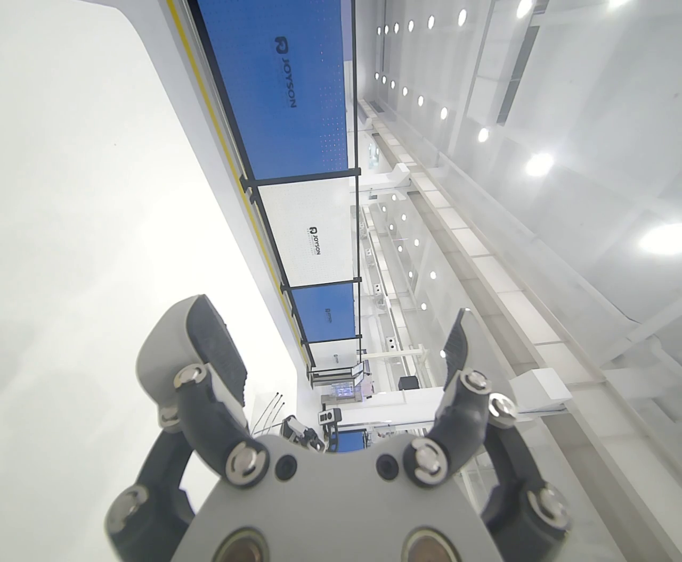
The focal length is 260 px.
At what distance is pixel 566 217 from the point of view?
2.546m

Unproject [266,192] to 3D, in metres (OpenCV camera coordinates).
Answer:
(-0.624, -0.959, 2.198)

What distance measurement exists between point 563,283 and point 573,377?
107.5 centimetres

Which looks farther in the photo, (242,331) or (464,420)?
(242,331)

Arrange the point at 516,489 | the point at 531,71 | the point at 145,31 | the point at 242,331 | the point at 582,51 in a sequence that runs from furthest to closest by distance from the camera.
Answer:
the point at 531,71 > the point at 582,51 > the point at 145,31 > the point at 242,331 > the point at 516,489

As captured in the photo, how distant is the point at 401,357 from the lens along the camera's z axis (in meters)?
5.036

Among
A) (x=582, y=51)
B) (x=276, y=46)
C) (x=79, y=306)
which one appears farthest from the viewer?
(x=582, y=51)

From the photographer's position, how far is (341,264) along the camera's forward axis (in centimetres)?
269.0

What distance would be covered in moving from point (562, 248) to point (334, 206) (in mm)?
2612

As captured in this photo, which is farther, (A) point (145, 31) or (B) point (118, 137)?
(A) point (145, 31)

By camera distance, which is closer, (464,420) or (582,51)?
(464,420)

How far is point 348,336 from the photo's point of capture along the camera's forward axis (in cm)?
351.8

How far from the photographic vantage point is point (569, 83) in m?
2.182

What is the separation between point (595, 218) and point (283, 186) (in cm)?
300.2

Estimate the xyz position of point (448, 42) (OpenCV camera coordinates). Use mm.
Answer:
(1799, -4036, 3689)

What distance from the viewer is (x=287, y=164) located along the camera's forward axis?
2.172 meters

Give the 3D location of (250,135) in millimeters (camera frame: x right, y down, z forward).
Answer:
(-709, -1353, 2001)

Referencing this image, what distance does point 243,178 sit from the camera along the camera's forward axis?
218.3 centimetres

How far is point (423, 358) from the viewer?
4.916 metres

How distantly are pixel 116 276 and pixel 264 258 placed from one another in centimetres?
239.6

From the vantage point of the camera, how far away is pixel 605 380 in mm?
2501

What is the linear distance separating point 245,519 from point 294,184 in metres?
2.383

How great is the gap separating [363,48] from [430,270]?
544.6 centimetres
